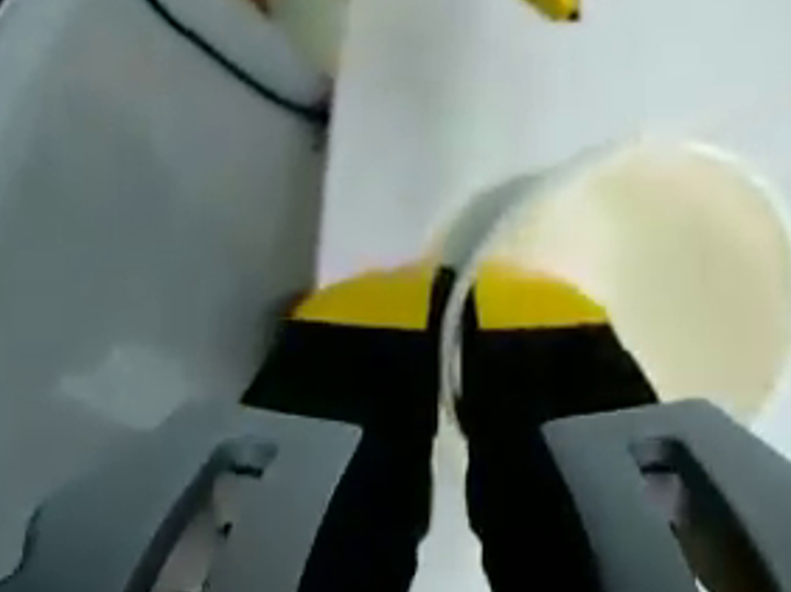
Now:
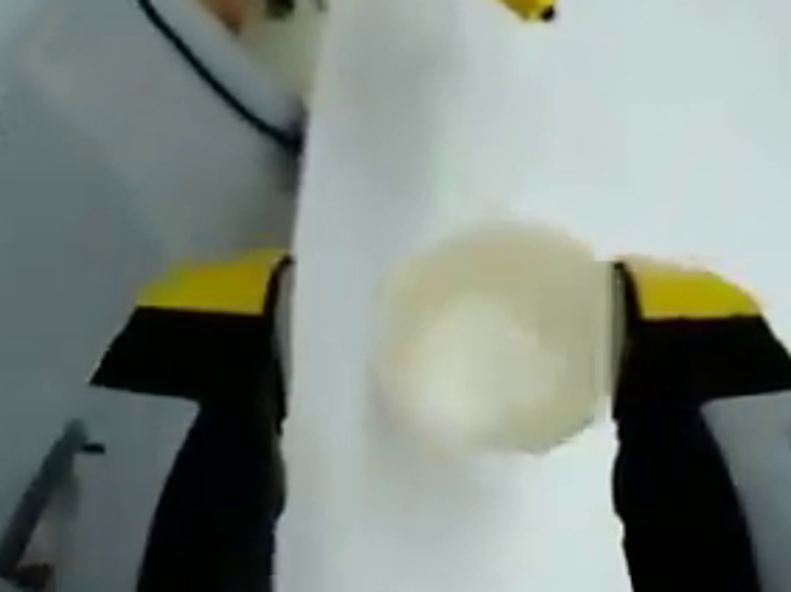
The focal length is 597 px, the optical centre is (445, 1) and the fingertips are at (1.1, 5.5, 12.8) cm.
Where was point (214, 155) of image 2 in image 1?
[243, 137]
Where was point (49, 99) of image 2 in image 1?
[87, 104]
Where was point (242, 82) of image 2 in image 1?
[269, 71]
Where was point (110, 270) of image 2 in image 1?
[145, 245]
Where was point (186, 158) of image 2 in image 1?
[216, 142]
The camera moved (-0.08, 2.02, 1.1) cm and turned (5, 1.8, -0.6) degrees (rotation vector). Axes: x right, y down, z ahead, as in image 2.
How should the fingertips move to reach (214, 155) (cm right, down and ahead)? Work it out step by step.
Same point in image 1: (243, 137)
Lens distortion: too large to triangulate
Estimated depth ≈ 26.0 cm
Right of the camera ≈ -10.9 cm
Down from the camera ≈ 7.3 cm
From the fingertips = (right, down, depth) - fingertips = (-10.9, 7.3, 26.0) - (1.1, 5.5, 12.8) = (-12.0, 1.8, 13.2) cm
Would the fingertips close on that exact spot? no
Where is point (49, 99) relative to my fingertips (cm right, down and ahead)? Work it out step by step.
Same point in image 1: (87, 104)
Lens distortion: noticeable, but triangulation still works here
Without the rotation = (87, 104) rotated by (-5, -1.8, 0.6) degrees = (52, 157)
Disparity in y = 157 - 99 = 58 px
Pixels from centre = 157 - 1 = 156 px
Depth = (focal length · move down - pixels from centre · move ahead) / disparity = (597 · 2.02 - 156 · 1.1) / 58 = (1205.94 - 171.6) / 58 = 1034.34 / 58 = 17.8 cm
Right of the camera ≈ -14.2 cm
Down from the camera ≈ 3.6 cm
From the fingertips = (right, down, depth) - fingertips = (-14.2, 3.6, 17.8) - (1.1, 5.5, 12.8) = (-15.3, -1.9, 5.0) cm
Would the fingertips close on that exact spot? no
